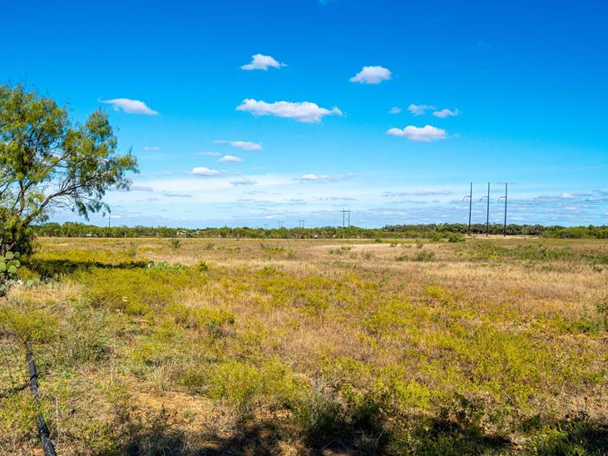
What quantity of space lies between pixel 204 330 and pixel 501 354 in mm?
6279

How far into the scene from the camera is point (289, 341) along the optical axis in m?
9.41

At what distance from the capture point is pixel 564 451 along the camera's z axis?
4.96 metres

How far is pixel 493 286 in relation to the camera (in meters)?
18.0

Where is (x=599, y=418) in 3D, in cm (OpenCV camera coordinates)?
(404, 264, 633)

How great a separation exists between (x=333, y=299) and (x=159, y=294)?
560 cm

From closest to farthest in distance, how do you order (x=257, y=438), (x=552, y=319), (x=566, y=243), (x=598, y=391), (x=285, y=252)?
(x=257, y=438), (x=598, y=391), (x=552, y=319), (x=285, y=252), (x=566, y=243)

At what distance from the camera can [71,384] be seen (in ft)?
21.4

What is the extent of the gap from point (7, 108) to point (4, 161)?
1975 millimetres

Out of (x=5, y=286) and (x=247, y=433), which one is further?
(x=5, y=286)

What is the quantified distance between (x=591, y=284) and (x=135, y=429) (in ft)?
64.7

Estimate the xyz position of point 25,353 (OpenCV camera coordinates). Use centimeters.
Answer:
(-502, 226, 768)

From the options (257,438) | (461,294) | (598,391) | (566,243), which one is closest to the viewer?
(257,438)

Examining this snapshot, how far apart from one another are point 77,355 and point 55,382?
1300 mm

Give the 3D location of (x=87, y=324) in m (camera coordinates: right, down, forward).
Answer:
(-4.84, 2.17, 9.64)

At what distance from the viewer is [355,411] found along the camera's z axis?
6136 millimetres

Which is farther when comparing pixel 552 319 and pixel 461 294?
pixel 461 294

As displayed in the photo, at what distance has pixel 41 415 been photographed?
5112 mm

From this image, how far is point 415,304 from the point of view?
14.5 m

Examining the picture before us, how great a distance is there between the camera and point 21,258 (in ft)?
59.4

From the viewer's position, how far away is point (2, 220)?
615 inches

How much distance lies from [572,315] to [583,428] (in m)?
7.84

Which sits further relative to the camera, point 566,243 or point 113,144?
point 566,243
